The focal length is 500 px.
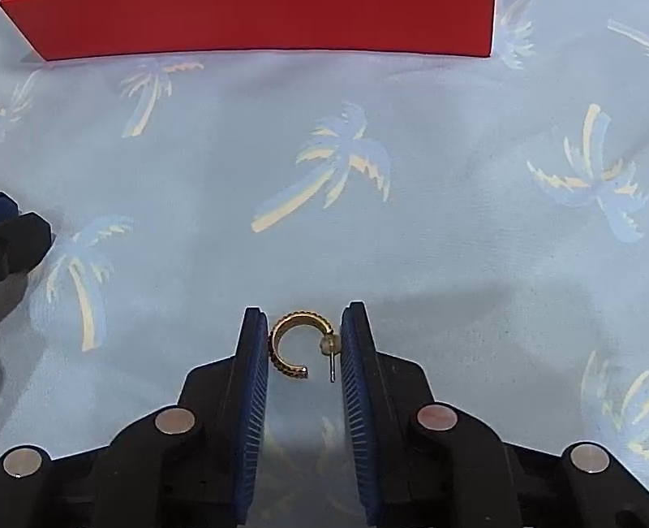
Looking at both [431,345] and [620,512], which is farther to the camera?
[431,345]

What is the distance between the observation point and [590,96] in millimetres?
162

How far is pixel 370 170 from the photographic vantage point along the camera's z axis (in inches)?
6.24

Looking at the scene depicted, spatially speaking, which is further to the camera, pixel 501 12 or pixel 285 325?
pixel 501 12

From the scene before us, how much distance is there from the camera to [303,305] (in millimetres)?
137

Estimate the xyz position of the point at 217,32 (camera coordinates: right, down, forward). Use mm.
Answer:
(-46, -99, 196)

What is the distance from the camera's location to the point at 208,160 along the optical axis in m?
0.17

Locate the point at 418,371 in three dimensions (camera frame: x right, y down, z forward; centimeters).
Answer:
(1.9, 2.2, 9.9)

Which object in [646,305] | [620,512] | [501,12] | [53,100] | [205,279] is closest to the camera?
[620,512]

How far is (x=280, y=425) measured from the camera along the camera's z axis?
12.0 cm

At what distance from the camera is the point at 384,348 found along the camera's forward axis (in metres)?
0.13

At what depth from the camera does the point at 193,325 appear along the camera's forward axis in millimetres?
138

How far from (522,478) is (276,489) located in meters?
0.06

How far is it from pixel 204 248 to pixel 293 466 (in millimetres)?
72

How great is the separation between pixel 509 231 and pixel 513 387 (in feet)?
0.15

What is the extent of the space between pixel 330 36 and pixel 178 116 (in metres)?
0.07

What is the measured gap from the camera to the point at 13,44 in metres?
0.26

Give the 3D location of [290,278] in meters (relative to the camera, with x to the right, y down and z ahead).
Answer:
(-0.010, 0.004, 0.142)

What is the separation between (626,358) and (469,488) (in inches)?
2.93

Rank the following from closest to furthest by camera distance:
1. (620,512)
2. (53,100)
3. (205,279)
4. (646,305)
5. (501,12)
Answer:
(620,512) → (646,305) → (205,279) → (501,12) → (53,100)

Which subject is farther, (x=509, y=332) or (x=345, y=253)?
(x=345, y=253)

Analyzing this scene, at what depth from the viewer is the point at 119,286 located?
0.15 meters

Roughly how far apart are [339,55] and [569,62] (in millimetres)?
95
